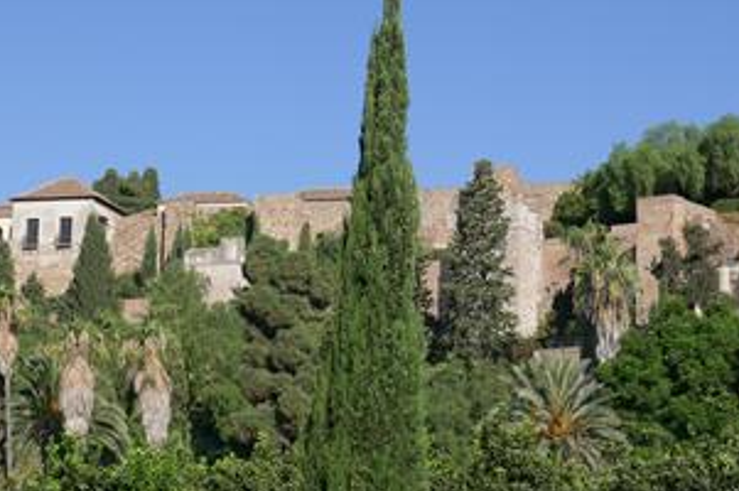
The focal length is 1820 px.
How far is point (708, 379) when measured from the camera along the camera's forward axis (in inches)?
2867

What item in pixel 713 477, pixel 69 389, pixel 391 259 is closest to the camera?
pixel 391 259

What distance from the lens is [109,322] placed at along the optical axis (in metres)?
67.4

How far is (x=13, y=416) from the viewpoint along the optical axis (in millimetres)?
68722

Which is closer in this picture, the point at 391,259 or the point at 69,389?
the point at 391,259

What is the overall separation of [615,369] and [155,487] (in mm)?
48005

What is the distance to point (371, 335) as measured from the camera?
1707 centimetres

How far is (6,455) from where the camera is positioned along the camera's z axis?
66.6 metres

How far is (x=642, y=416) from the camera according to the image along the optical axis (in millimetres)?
71536

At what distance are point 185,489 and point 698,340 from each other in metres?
49.8

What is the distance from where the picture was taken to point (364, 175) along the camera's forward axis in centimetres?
1769

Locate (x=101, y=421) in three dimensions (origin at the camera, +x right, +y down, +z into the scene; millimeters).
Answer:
(-9192, 6043, 63014)

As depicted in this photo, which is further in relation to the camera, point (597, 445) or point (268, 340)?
point (268, 340)

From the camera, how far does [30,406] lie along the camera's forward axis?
64.0 m

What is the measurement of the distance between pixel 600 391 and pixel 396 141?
177 ft

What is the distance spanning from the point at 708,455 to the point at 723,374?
146 feet

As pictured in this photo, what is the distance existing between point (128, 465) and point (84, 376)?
97.7 feet

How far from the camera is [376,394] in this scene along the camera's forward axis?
16.9m

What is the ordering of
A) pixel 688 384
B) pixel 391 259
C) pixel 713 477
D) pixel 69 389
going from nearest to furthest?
1. pixel 391 259
2. pixel 713 477
3. pixel 69 389
4. pixel 688 384

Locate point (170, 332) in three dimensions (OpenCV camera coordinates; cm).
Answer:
(-714, 314, 6587)

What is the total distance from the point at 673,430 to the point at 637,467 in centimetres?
4212

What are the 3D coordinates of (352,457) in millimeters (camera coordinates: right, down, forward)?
(-158, 1956, 16764)

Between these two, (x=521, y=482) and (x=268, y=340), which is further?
(x=268, y=340)
